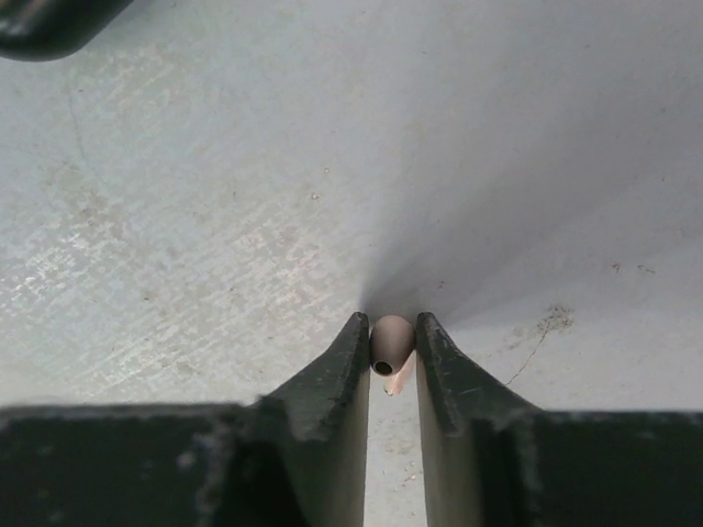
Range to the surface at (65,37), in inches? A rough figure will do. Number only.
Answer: 4
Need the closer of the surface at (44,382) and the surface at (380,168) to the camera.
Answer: surface at (380,168)
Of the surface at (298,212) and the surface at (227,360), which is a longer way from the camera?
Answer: surface at (227,360)
